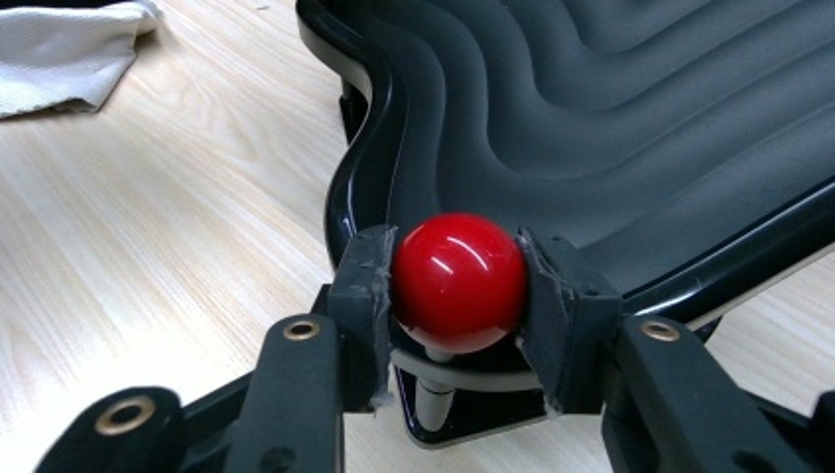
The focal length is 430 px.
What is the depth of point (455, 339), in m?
0.089
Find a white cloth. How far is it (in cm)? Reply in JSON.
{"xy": [67, 54], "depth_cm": 36.6}
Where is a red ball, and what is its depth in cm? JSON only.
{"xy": [459, 280], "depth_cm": 8.7}
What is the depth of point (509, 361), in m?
0.112
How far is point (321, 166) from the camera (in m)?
0.312
